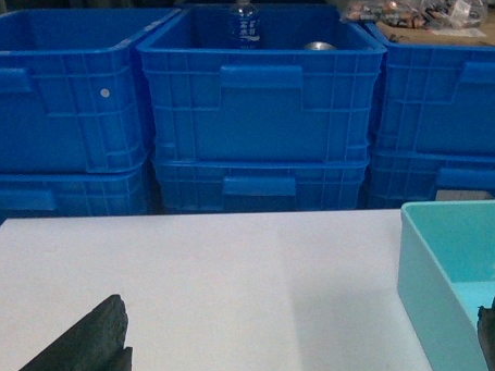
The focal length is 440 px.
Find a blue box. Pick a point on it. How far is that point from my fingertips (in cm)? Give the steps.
Where the fingertips would meet: at (309, 302), depth ~ 10.0 cm
Blue box: at (280, 102), depth ~ 58.1 cm
Ahead = object depth - fingertip depth = 58.1 - 10.0 = 48.1 cm
Right of the fingertips ~ 0.3 cm
Down from the fingertips ~ -15.4 cm
Straight-line distance = sqrt(ahead**2 + right**2 + down**2) = sqrt(48.1**2 + 0.3**2 + (-15.4)**2) = 50.5 cm
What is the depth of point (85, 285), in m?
0.484
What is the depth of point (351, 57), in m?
0.551
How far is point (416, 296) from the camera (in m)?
0.408
